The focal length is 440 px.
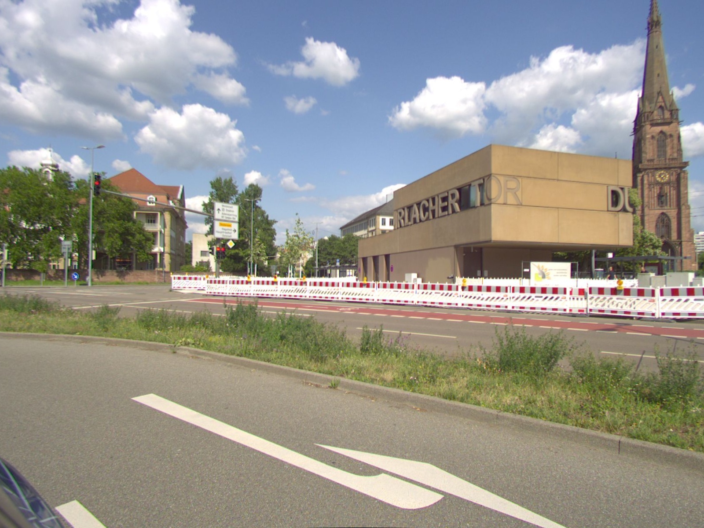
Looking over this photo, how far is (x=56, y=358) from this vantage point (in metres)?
7.46

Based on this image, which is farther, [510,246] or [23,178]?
[23,178]

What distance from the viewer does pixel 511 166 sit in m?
21.7

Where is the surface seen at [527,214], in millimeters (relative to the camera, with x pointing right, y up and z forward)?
(8821, 2410, 21843)

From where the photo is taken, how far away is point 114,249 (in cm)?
7613

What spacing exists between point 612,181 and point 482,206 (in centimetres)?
778

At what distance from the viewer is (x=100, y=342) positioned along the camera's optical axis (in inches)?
349

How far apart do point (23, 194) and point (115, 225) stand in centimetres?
1359

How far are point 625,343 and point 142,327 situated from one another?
34.3 ft

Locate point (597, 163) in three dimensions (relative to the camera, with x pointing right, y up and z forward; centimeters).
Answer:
(1318, 522, 2323)

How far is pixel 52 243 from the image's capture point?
7214 cm

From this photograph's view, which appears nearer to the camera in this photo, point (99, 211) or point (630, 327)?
point (630, 327)

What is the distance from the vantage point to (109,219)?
2967 inches

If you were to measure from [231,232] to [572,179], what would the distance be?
2135 centimetres

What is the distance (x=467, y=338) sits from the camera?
33.2 ft

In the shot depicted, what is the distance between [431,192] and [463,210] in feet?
8.56

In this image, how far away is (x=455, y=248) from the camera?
81.0 feet

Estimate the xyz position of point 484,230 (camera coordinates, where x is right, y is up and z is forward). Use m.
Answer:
(6.68, 1.64, 21.89)

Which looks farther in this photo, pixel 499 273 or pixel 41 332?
pixel 499 273

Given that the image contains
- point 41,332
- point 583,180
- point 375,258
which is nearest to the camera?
point 41,332

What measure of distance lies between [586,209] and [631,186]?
132 inches

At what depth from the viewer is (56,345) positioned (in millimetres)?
8898

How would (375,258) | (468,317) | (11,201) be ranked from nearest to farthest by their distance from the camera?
(468,317), (375,258), (11,201)
